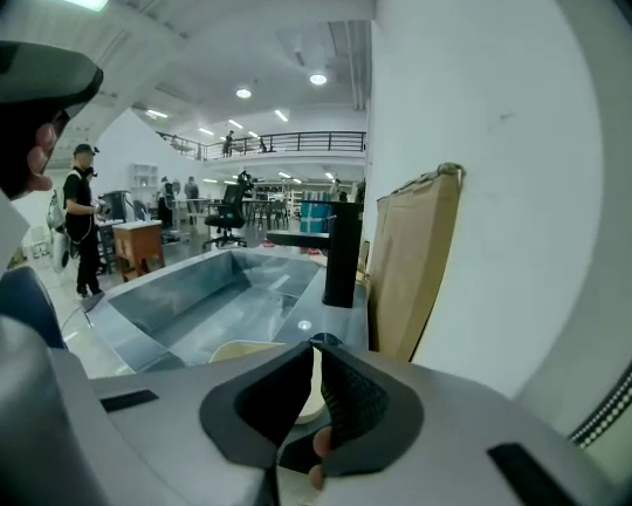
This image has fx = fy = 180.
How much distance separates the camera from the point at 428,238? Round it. 5 in
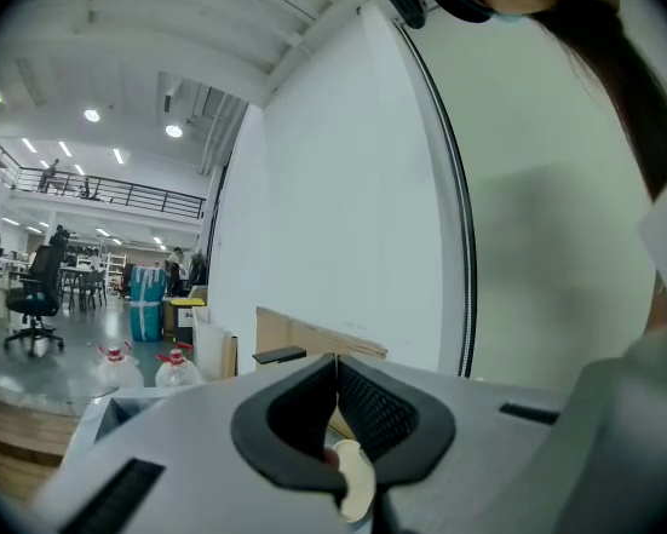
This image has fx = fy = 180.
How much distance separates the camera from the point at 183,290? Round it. 134 in
